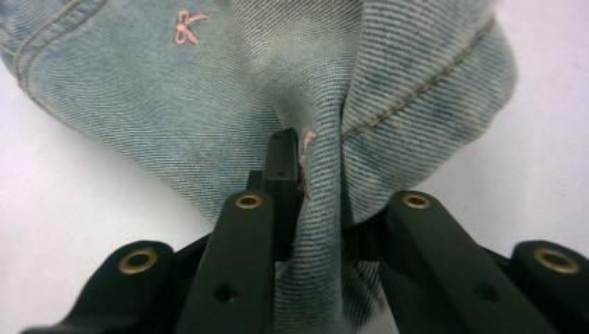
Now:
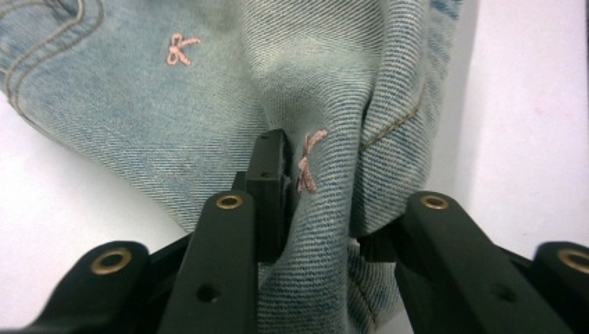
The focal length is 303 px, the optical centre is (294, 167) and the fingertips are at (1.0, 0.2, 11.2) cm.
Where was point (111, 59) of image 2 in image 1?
[119, 40]
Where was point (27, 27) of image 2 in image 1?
[32, 6]
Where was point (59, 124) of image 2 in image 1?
[70, 109]
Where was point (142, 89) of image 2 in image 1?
[152, 72]
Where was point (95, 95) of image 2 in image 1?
[105, 78]
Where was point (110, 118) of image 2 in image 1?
[122, 103]
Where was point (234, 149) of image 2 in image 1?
[248, 135]
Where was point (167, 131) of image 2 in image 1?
[180, 117]
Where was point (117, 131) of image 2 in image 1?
[130, 117]
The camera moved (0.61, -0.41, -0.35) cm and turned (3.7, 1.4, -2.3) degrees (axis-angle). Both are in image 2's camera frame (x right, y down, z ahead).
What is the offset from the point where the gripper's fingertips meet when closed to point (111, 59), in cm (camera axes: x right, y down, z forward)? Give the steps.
Same point in image 1: (119, 40)
Lens distortion: small
Without the rotation = (119, 40) rotated by (-3.7, -1.4, 2.3) degrees = (118, 54)
Shift in x = 118 - 111 = 7 px, too small to triangulate
Estimated depth ≈ 14.2 cm
Right of the camera = (x - centre x) · depth / focal length = (111 - 294) · 14.2 / 303 = -8.6 cm
Down from the camera = (y - centre y) · depth / focal length = (59 - 167) · 14.2 / 303 = -5.1 cm
Offset = (right, down, depth) - fingertips = (-8.6, -5.1, 14.2) - (1.0, 0.2, 11.2) = (-9.6, -5.3, 3.0) cm
Between the fingers? no
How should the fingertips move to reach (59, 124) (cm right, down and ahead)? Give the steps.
Same point in image 1: (70, 109)
Lens distortion: small
Without the rotation = (70, 109) rotated by (-3.7, -1.4, 2.3) degrees = (63, 119)
Shift in y = 119 - 124 = -5 px, too small to triangulate
Estimated depth ≈ 11.9 cm
Right of the camera ≈ -9.4 cm
Down from the camera ≈ -1.7 cm
Offset = (right, down, depth) - fingertips = (-9.4, -1.7, 11.9) - (1.0, 0.2, 11.2) = (-10.4, -1.9, 0.7) cm
Between the fingers? no
